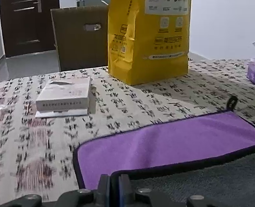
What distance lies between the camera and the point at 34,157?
11.64 inches

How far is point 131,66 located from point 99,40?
71.4 cm

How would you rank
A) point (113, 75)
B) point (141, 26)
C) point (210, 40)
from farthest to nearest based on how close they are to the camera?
1. point (210, 40)
2. point (113, 75)
3. point (141, 26)

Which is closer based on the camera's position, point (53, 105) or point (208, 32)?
point (53, 105)

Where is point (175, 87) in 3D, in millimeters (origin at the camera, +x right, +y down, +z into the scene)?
(107, -37, 530)

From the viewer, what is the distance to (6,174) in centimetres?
26.0

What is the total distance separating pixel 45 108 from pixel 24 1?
4325 mm

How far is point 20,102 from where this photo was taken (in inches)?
18.10

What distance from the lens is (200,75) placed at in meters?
0.611

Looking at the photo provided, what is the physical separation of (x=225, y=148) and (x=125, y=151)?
136mm

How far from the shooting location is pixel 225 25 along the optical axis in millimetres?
1231

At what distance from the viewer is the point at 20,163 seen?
0.281 metres

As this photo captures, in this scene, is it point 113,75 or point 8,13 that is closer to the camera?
point 113,75

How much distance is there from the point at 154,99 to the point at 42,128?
21.8 centimetres

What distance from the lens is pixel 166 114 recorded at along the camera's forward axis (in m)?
0.406

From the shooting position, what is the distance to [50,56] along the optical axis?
4.009m

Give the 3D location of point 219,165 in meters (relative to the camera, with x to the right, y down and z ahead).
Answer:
(0.100, 0.066, 0.242)
